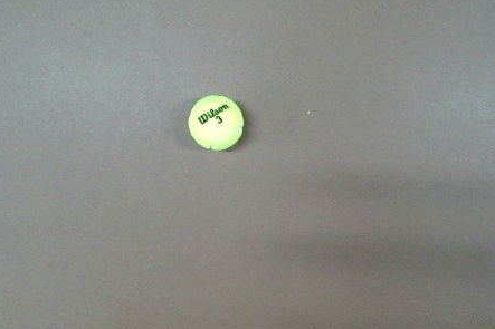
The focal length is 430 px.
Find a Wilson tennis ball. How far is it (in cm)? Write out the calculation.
Position in the image: (215, 117)
Edges: (216, 95), (216, 150)
Span in pixels = 150 − 95 = 55 px
Actual span ≈ 6.7 cm
Depth = focal length × actual span ÷ span in pixels = 430 × 6.7 ÷ 55 = 52.4 cm
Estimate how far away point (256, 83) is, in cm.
57.6
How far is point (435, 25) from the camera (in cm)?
56.8
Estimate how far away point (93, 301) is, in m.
0.628
